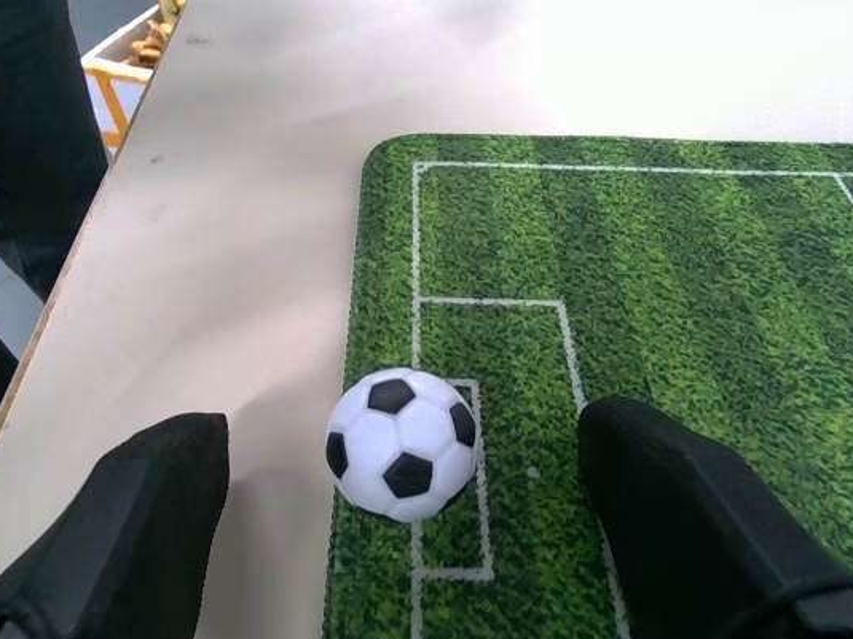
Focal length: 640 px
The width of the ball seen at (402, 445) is 2.1 cm.
